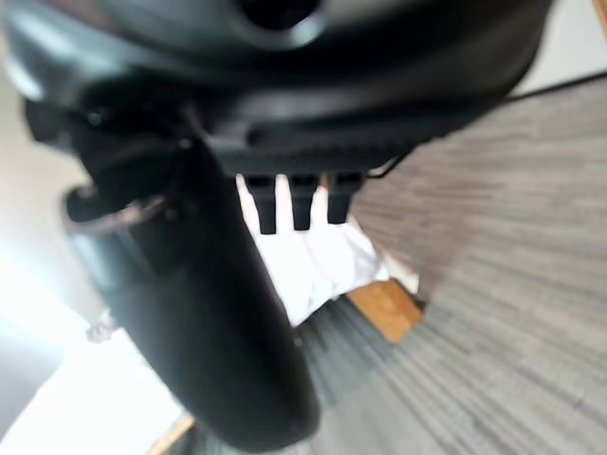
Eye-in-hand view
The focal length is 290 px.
Q1. How far back from the lens is the point at x=550, y=174 in inches?
A1. 43.7 inches

Q2. So how far away from us is the point at x=538, y=44 in this picture in inches?
A2. 2.8 inches

Q3. What's the camera's distance to the point at x=22, y=40 in inches?
A3. 2.6 inches

Q4. Which of the point at x=151, y=336 and the point at x=118, y=397 is at the front, depth-wise?
A4. the point at x=151, y=336

